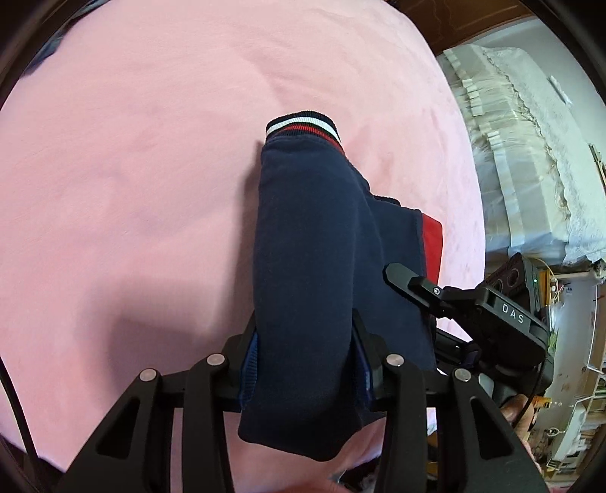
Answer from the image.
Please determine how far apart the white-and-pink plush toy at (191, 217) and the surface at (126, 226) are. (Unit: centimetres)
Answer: White-and-pink plush toy not visible.
What margin of depth does the pink bed cover at (133, 151) have over the surface at (239, 341)? (Unit: centimetres)
Answer: Approx. 5.0 cm.
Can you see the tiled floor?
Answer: No.
Checking: how far is the surface at (317, 172) from my camera right now? (Unit: centimetres)
Answer: Approx. 13.1 cm.
Give the pixel coordinates of the navy garment.
Answer: (311, 242)
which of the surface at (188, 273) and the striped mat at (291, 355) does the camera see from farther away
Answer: Striped mat not found.
The surface at (259, 292) to the surface at (215, 230), how far? (Unit: centimetres)
Answer: Approx. 8.9 cm.
